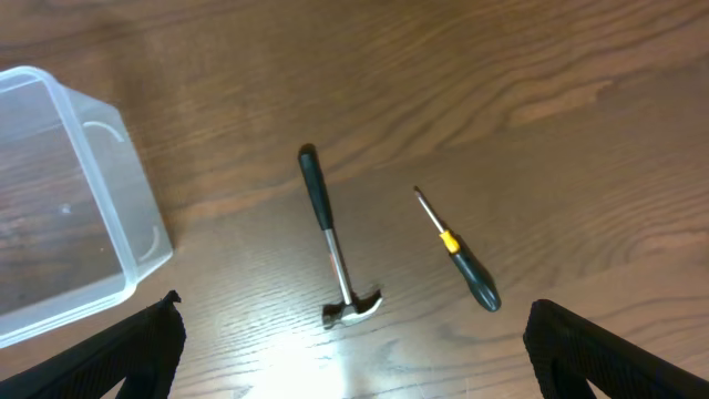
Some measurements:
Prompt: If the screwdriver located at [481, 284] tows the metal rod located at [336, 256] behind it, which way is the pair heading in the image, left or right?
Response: right

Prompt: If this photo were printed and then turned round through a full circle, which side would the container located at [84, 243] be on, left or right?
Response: left

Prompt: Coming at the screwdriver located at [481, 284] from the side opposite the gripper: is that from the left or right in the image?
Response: right

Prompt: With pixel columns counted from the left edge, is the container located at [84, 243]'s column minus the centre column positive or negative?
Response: negative

